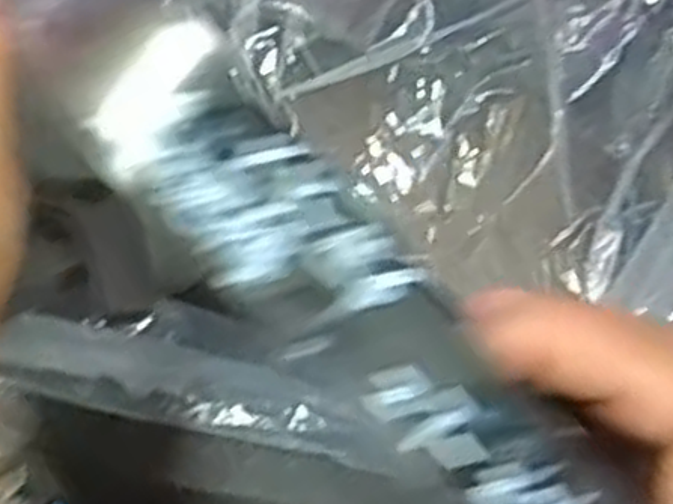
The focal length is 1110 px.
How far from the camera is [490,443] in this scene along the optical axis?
23.1 centimetres

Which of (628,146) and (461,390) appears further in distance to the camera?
(628,146)

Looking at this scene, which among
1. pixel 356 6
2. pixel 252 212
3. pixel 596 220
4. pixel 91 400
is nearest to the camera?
pixel 252 212

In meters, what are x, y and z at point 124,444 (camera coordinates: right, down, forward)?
(-0.079, 0.072, 0.416)

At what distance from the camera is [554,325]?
249 mm

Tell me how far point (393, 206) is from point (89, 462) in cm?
23.0

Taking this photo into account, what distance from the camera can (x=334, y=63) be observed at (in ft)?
1.867

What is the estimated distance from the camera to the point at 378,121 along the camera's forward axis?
57.9cm

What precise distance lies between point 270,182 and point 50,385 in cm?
22.7

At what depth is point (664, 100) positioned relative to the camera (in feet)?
1.929

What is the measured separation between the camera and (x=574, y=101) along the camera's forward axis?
0.597 metres

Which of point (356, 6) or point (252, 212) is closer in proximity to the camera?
point (252, 212)

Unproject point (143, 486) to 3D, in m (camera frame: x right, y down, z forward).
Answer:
(-0.073, 0.088, 0.422)

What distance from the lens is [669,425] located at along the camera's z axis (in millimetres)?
247

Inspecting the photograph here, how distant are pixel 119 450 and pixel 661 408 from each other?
23.3cm

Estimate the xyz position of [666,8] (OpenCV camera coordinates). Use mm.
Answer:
(175, -129, 584)

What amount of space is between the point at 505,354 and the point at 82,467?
233 millimetres

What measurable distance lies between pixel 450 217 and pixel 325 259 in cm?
38.5

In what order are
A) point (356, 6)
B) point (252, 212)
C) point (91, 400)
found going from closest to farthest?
point (252, 212) → point (91, 400) → point (356, 6)

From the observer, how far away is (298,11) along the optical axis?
55.0 centimetres

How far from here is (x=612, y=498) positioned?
236mm

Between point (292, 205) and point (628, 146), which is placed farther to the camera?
point (628, 146)

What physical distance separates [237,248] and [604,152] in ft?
1.354
